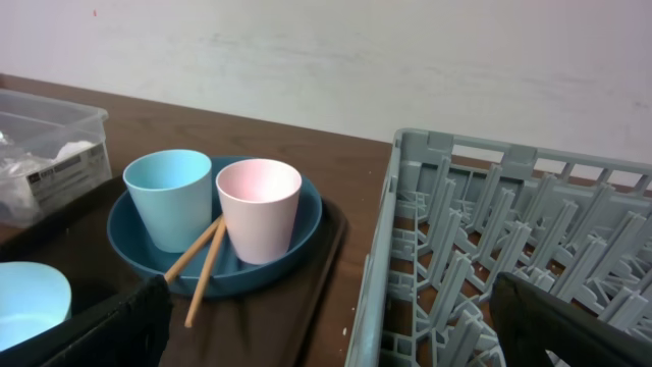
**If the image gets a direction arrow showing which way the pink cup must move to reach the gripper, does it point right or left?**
right

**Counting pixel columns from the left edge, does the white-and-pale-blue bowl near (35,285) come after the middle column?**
no

